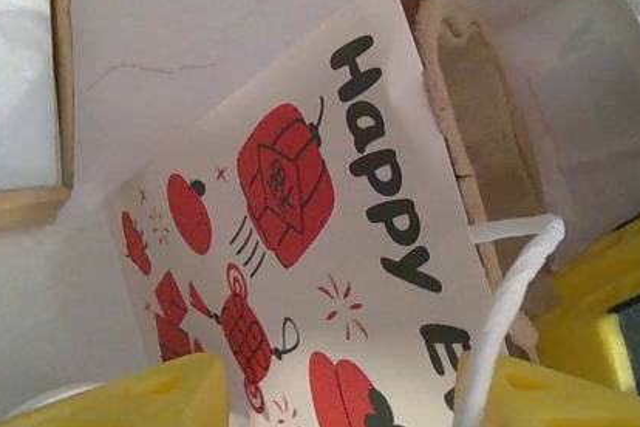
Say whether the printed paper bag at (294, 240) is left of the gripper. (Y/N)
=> Y.
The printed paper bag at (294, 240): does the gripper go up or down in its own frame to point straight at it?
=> It's down in the gripper's frame.
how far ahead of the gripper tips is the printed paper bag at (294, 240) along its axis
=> 3.6 inches from the fingertips.
